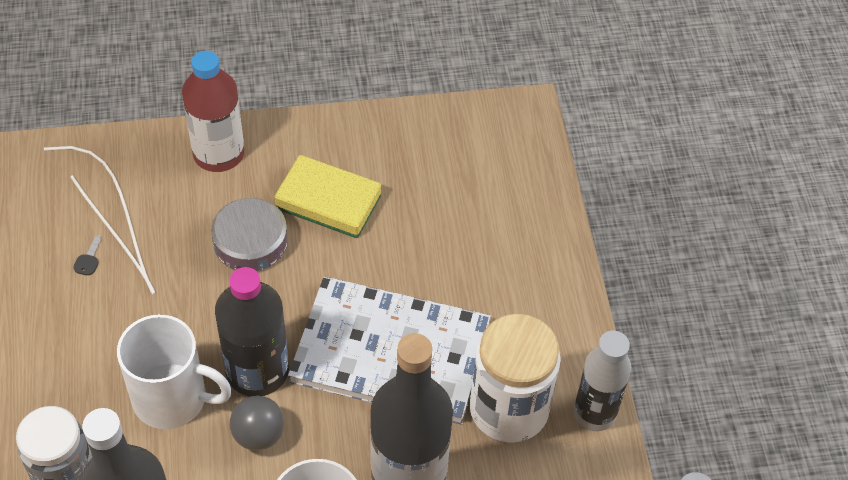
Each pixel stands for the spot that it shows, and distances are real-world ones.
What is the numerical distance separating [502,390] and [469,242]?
27.9 centimetres

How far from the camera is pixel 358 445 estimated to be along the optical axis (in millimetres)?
1477

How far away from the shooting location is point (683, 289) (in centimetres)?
232.1

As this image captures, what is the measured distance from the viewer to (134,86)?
8.309 ft

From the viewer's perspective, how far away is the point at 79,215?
163.2 cm

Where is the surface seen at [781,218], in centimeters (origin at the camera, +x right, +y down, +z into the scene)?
(61.3, -3.7, 240.9)

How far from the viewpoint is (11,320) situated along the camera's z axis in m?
1.55

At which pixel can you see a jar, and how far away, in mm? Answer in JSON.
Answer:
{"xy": [52, 445], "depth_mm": 1352}

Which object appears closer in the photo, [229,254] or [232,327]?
[232,327]

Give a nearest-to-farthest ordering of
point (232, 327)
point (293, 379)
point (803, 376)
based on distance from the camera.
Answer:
point (232, 327) < point (293, 379) < point (803, 376)

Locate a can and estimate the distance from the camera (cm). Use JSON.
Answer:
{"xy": [249, 234], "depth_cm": 158.2}

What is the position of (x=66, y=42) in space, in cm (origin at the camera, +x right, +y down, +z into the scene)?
(-65.9, -36.4, 258.7)

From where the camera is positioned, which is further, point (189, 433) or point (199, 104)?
point (199, 104)

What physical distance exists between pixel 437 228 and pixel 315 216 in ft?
0.47

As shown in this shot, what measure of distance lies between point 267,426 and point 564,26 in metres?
1.42

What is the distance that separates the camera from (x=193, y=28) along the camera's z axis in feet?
8.58

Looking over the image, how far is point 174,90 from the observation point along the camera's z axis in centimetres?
253.0

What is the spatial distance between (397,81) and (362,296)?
1055 mm

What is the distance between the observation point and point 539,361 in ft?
4.55
